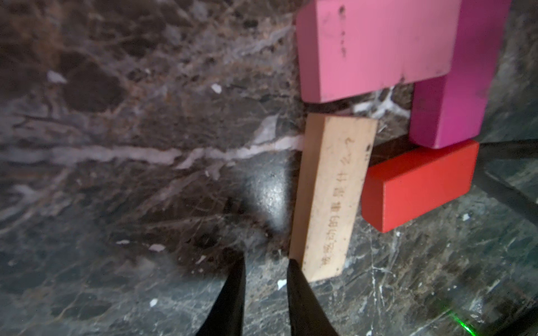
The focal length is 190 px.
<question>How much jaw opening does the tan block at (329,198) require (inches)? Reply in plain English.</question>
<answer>The estimated width of the tan block at (329,198) is 1.1 in.</answer>
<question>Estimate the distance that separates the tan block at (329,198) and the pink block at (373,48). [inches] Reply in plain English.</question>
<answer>The distance from the tan block at (329,198) to the pink block at (373,48) is 2.1 in.</answer>
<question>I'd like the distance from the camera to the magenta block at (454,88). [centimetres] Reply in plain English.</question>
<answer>The distance between the lens and the magenta block at (454,88) is 8.1 cm.</answer>
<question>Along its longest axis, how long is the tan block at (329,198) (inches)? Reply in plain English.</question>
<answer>From one end to the other, the tan block at (329,198) is roughly 2.9 in.</answer>
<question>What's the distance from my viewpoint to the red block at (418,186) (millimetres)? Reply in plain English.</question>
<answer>The camera sees the red block at (418,186) at a depth of 93 mm.</answer>
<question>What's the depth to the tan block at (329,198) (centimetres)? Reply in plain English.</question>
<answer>Seen from the camera, the tan block at (329,198) lies at a depth of 8.0 cm.</answer>
